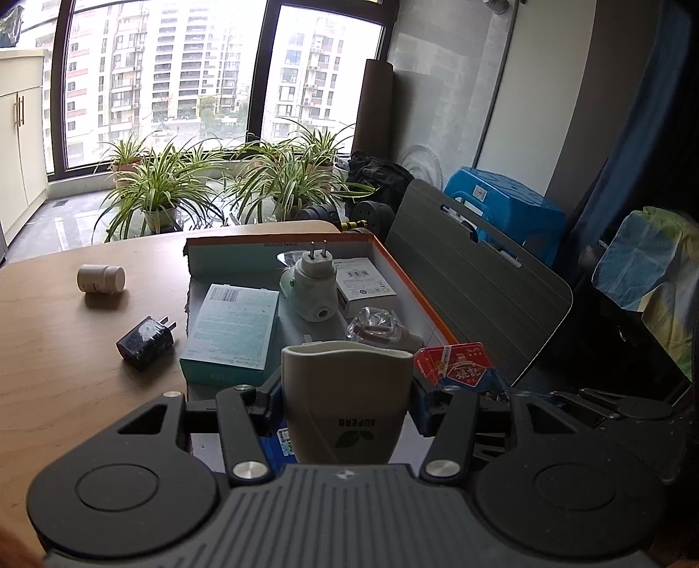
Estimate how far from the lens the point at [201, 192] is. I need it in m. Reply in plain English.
Roughly 1.09 metres.
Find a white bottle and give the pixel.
[102, 278]
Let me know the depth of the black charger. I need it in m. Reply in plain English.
It's roughly 0.24 metres from the lens.
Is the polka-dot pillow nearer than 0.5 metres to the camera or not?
I can't tell, because I don't see any polka-dot pillow.
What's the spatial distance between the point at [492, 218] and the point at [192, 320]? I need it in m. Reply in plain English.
Roughly 0.69 metres.
